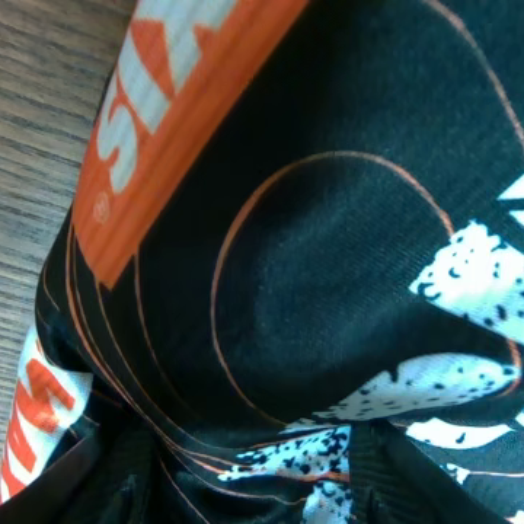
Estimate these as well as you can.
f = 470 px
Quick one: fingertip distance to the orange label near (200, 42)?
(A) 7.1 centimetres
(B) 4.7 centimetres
A
